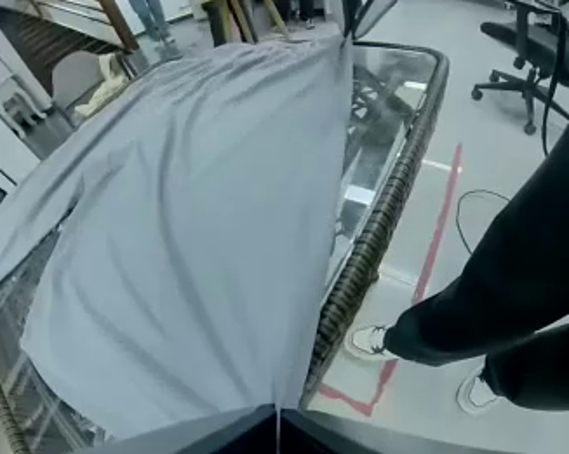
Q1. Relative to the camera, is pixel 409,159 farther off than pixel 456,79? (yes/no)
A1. no

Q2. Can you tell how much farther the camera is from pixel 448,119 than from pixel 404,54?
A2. ~99.6 cm

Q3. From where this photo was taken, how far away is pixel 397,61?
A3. ~32.2 cm

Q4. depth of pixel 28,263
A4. ~24.4 cm

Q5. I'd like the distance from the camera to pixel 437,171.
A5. ~111.0 cm

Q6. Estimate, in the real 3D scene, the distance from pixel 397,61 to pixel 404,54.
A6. ~3.0 cm

